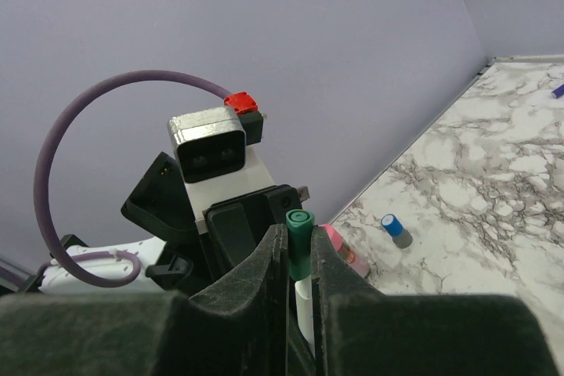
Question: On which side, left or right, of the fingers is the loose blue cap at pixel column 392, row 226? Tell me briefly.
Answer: Looks like right.

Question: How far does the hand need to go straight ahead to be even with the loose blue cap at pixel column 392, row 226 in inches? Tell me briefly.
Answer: Something like 9.4 in.

